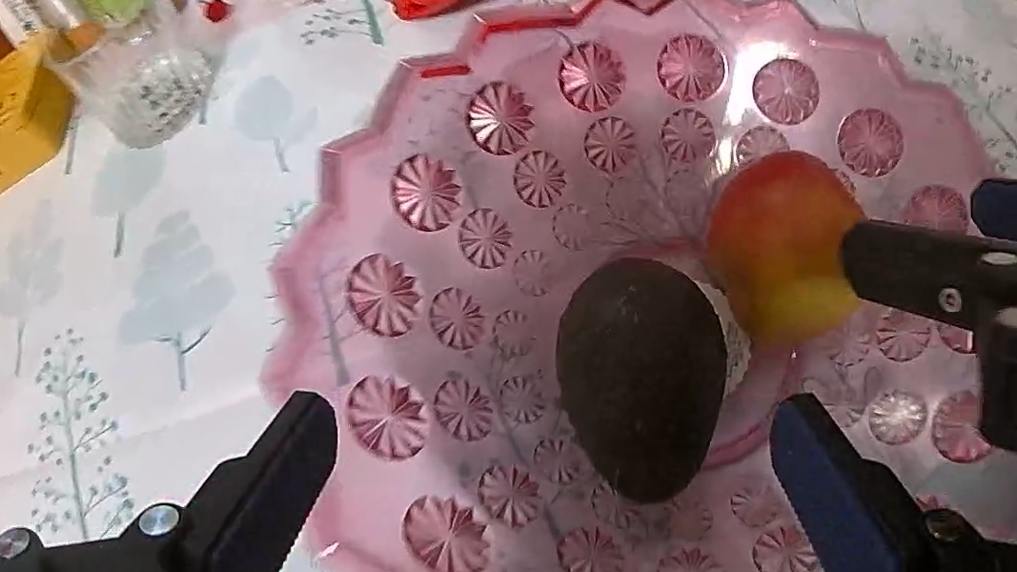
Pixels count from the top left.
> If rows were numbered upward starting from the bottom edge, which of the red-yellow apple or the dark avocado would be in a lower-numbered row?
the dark avocado
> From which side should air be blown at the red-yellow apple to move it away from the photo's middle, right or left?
left
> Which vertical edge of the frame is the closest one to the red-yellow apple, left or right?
right
